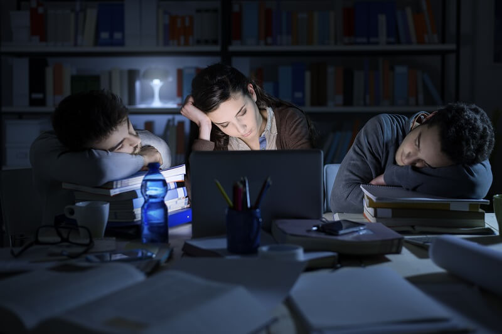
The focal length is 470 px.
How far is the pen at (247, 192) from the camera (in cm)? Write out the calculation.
Opposite edges: (245, 176), (249, 208)
True span across the view ≈ 6.0 cm
Apparent span = √((249 − 245)² + (208 − 176)²) = 32 px
Distance from the camera = focal length × true span ÷ apparent span = 470 × 6.0 ÷ 32 = 88.1 cm
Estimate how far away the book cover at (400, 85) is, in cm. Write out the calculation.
Opposite edges: (400, 65), (400, 105)
True span across the view ≈ 26.1 cm
Apparent span = 105 − 65 = 40 px
Distance from the camera = focal length × true span ÷ apparent span = 470 × 26.1 ÷ 40 = 306.7 cm
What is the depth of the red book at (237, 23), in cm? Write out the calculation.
Opposite edges: (236, 2), (236, 44)
True span across the view ≈ 27.4 cm
Apparent span = 44 − 2 = 42 px
Distance from the camera = focal length × true span ÷ apparent span = 470 × 27.4 ÷ 42 = 306.6 cm
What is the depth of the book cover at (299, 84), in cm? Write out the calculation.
Opposite edges: (298, 63), (298, 106)
True span across the view ≈ 28.4 cm
Apparent span = 106 − 63 = 43 px
Distance from the camera = focal length × true span ÷ apparent span = 470 × 28.4 ÷ 43 = 310.4 cm
